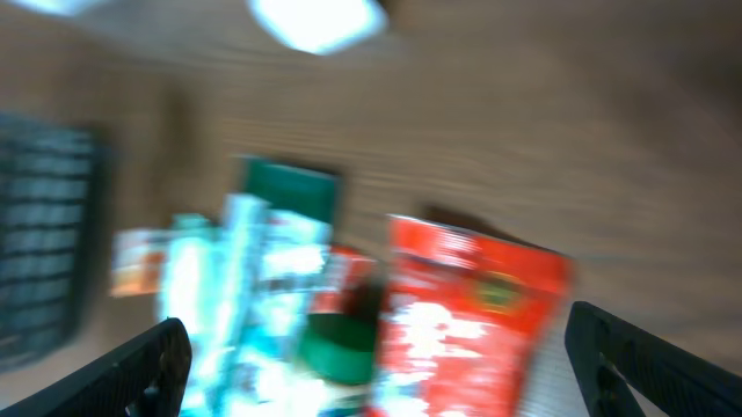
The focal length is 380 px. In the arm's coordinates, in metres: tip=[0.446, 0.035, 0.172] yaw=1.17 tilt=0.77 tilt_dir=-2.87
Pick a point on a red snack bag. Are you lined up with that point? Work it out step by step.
Red snack bag: pixel (478, 285)
Going straight down, the gripper lands at: (502, 299)
Gap right in the image ≈ -0.014 m
Gap up in the image ≈ 0.008 m
Image right, in the arm's axes = (cos(yaw), sin(yaw)) = (cos(1.17), sin(1.17)) = (0.390, 0.921)
Image up, in the arm's axes = (-sin(yaw), cos(yaw)) = (-0.921, 0.390)
Move = gap right · image right + gap up · image up = -0.014 · (0.390, 0.921) + 0.008 · (-0.921, 0.390) = (-0.013, -0.010) m
Target = tip + move = (0.446, 0.035) + (-0.013, -0.010) = (0.433, 0.025) m
Distance to move = √((-0.013)² + (-0.010)²) = 0.016 m
Lined up (within 0.02 m)? 0.016 < 0.02, so yes
